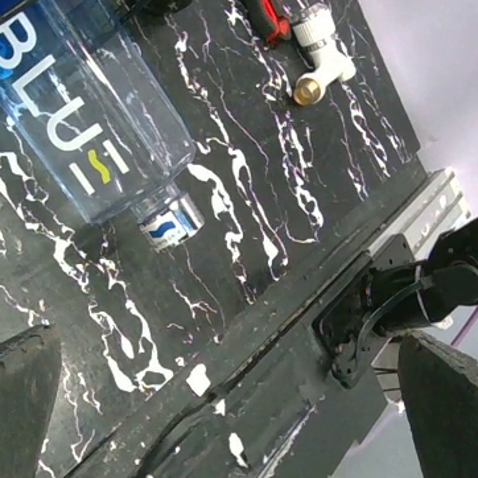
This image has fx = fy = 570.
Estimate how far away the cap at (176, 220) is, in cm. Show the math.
Real size ≈ 3.3 cm
Endpoints: (148, 240), (196, 207)
Size in the image = √((196 − 148)² + (240 − 207)²) = 58 px
Depth = focal length × real size ÷ size in the image = 570 × 3.3 ÷ 58 = 32.4 cm
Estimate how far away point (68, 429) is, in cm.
31.8
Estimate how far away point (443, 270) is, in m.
0.47
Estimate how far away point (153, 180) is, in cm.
29.4
